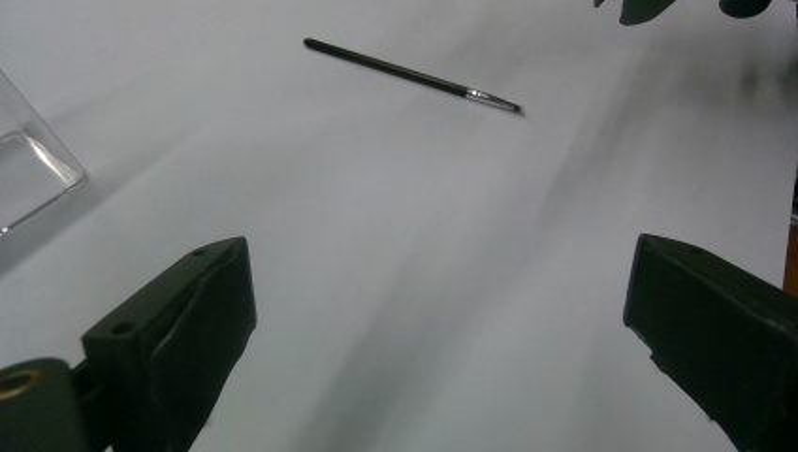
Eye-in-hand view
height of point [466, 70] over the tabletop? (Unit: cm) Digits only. 0.0
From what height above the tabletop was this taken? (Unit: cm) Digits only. 16.4
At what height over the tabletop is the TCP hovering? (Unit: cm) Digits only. 6.6
